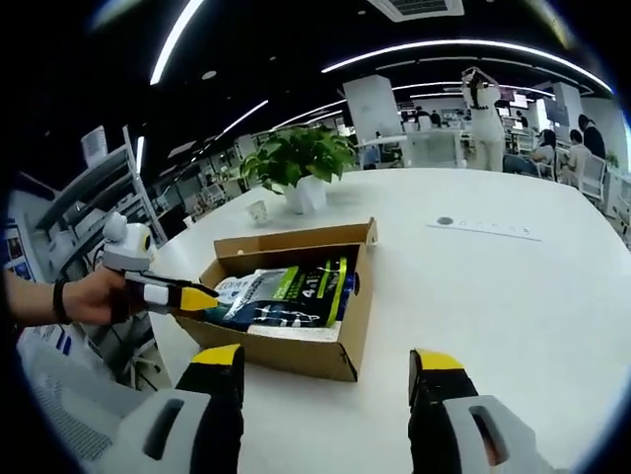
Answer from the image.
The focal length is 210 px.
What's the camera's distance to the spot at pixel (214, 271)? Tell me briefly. About 36.4 cm.
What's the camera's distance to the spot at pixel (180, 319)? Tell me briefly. About 25.5 cm.
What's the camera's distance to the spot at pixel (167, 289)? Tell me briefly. About 18.9 cm.
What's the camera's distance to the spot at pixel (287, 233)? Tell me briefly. About 48.6 cm.
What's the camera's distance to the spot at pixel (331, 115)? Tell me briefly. About 498.8 cm.
